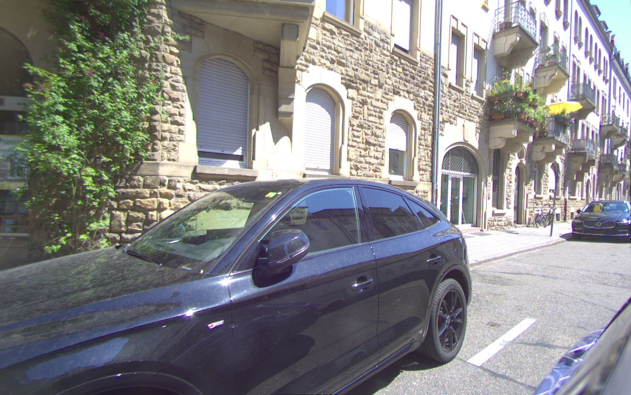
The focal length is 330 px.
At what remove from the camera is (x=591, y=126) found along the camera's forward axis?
26.4m

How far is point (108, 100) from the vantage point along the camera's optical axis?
476 centimetres

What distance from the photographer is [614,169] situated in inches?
1125

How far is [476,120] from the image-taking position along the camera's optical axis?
1296cm

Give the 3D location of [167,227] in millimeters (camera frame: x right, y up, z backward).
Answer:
(-1168, -265, -2651)

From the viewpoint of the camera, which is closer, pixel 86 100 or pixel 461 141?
pixel 86 100

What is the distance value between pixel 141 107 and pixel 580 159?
26.7m

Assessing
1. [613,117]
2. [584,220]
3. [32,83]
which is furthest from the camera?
[613,117]

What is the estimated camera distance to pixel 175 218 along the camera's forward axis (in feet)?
7.98

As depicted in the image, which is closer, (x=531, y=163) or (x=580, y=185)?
(x=531, y=163)

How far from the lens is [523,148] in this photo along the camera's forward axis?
55.3 ft

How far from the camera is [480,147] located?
13.2 meters

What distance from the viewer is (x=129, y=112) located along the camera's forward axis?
494cm

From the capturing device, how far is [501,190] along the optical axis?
15253 millimetres

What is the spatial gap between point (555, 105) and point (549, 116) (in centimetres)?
149

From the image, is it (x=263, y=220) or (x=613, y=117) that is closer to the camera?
(x=263, y=220)

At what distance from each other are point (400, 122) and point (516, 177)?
9.45 m

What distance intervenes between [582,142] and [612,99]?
50.1 ft

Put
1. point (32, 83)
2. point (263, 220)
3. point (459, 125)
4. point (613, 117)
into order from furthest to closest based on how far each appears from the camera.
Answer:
point (613, 117)
point (459, 125)
point (32, 83)
point (263, 220)

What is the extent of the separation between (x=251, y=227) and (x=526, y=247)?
10.0 m

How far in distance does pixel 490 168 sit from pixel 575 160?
1320cm

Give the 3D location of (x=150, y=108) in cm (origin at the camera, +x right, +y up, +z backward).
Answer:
(-263, 134, -532)

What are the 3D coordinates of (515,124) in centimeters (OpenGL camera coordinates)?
(823, 266, -1313)
